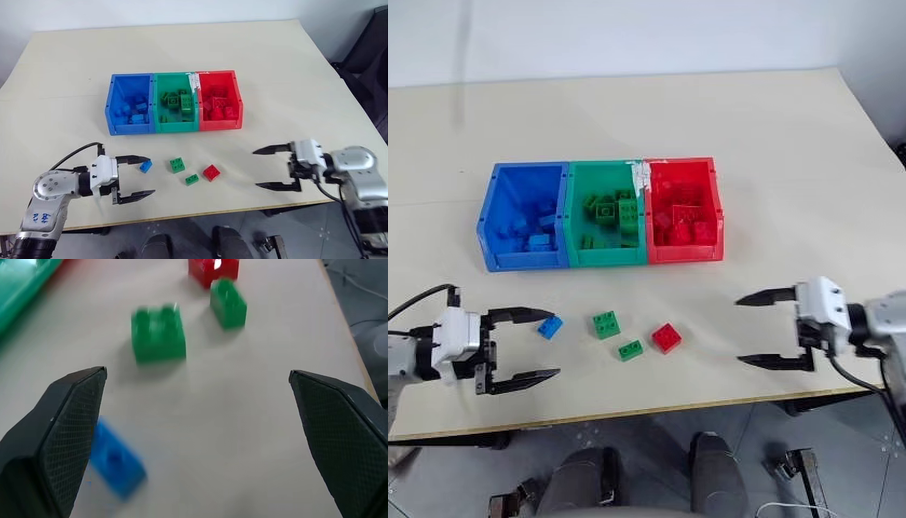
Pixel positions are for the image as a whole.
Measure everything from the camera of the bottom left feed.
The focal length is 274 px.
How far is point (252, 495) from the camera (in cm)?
11.0
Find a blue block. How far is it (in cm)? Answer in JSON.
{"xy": [116, 459], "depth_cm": 11.3}
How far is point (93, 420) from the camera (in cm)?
9.0
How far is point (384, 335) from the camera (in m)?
0.349
